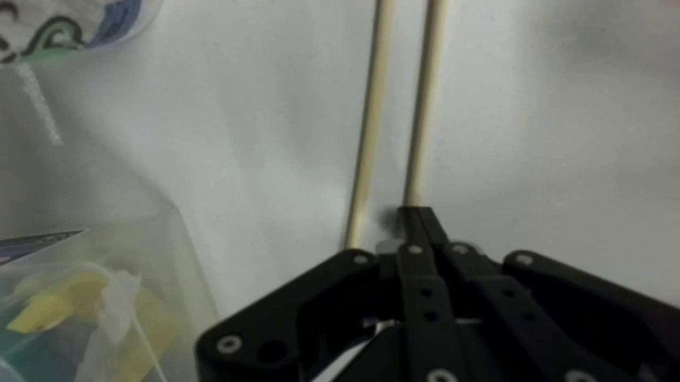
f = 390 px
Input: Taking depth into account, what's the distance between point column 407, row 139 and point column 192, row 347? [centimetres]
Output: 14.8 cm.
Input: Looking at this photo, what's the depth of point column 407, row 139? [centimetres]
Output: 16.2 cm.
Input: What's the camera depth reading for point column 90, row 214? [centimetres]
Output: 18.2 cm.
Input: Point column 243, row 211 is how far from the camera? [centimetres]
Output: 17.7 cm.
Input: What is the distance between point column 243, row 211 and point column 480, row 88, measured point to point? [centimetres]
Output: 11.4 cm.
